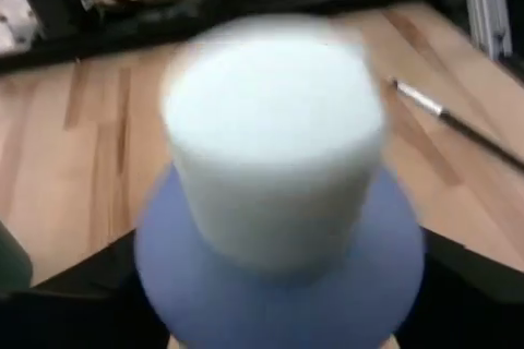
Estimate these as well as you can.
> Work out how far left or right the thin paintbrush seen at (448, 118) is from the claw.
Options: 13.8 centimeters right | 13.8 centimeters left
13.8 centimeters right
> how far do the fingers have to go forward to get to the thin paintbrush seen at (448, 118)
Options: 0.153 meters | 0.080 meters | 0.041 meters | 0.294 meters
0.153 meters
